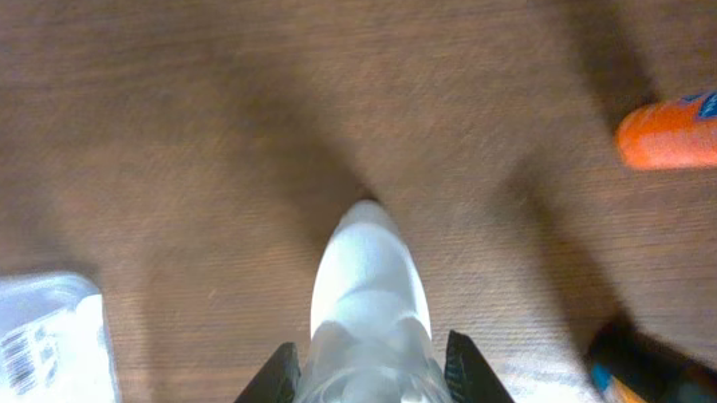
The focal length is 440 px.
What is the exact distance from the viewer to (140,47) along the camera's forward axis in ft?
0.68

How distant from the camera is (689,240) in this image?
20.7 cm

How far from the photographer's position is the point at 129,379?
0.21 m

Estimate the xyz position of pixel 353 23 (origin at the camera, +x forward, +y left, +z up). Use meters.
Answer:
(0.203, 0.002, 0.083)

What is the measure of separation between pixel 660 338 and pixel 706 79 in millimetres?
124

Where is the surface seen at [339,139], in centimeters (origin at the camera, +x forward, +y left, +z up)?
(20.7, 0.9, 2.9)

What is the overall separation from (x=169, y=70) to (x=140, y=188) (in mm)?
59

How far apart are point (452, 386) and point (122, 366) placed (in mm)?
199

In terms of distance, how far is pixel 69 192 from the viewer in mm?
210

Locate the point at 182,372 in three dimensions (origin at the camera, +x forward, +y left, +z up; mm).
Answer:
(215, 88, -86)

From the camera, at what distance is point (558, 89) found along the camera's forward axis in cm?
20.4

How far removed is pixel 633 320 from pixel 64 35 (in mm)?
307

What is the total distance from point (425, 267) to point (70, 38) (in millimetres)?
203

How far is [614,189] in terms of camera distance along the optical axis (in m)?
0.21

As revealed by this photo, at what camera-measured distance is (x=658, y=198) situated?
0.21 meters

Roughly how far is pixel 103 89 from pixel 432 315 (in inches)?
7.59

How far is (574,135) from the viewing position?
0.671 ft

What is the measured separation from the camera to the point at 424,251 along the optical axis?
20.9 cm
